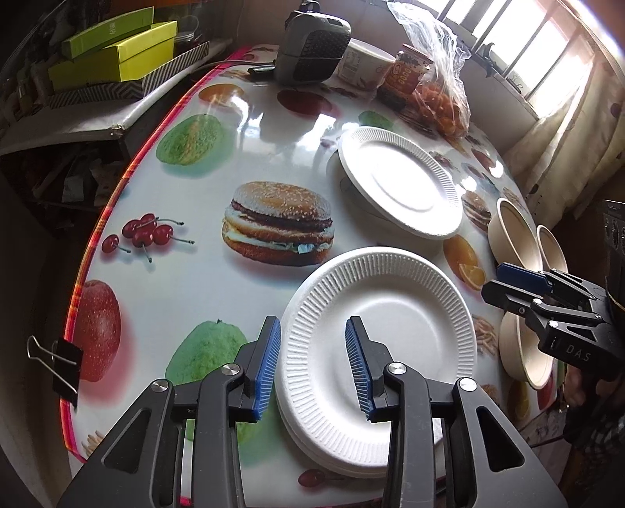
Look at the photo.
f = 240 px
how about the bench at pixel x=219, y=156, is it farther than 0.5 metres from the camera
No
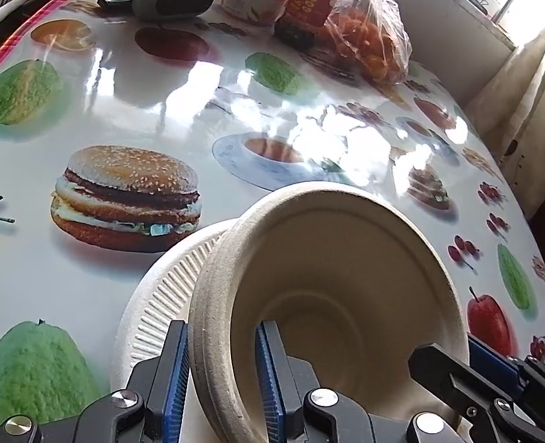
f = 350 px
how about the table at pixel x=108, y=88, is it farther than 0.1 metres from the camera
Yes
